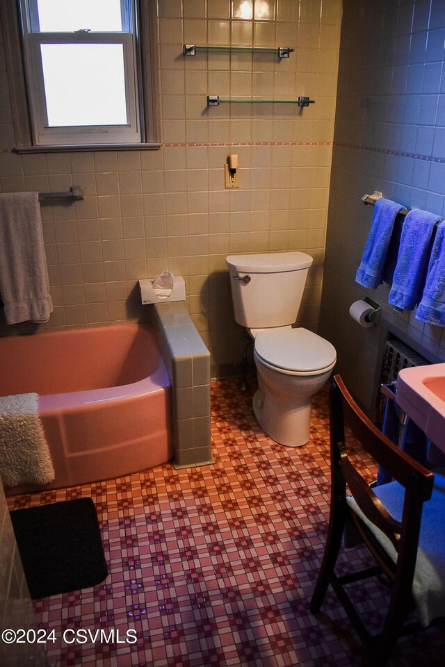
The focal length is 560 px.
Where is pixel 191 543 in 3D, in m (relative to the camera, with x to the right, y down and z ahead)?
(-0.12, 0.81, 2.15)

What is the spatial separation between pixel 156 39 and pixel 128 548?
2253mm

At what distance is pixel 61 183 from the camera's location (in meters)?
2.73

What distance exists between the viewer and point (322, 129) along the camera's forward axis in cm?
297

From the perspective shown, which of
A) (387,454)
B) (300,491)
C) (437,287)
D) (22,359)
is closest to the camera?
(387,454)

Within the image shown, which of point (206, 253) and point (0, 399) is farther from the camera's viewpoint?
point (206, 253)

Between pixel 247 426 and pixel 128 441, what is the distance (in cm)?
70

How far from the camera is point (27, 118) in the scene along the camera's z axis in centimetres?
258

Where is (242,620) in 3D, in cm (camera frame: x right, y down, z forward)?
(7, 95, 184)

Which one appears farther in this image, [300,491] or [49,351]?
[49,351]

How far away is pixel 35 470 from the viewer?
234cm

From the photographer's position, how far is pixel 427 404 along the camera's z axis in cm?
156

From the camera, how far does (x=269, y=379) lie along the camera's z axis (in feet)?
8.60

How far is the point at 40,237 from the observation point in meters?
2.68

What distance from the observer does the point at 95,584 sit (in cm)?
197

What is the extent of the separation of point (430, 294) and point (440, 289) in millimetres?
49

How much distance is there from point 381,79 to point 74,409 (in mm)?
1978

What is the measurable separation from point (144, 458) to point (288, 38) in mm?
2156

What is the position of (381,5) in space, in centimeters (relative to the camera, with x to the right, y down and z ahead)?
(69, -143, 243)

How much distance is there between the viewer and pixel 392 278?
2.42 m

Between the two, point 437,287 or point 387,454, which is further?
point 437,287

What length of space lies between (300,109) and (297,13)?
17.2 inches

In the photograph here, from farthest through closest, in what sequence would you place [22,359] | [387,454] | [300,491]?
[22,359] → [300,491] → [387,454]
